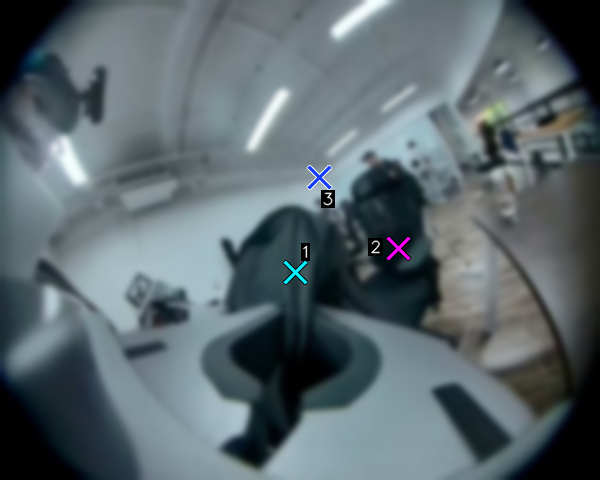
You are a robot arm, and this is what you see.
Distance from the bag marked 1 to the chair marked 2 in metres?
Roughly 0.99 m.
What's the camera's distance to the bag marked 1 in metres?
Roughly 0.10 m.
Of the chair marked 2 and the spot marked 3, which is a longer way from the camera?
The spot marked 3.
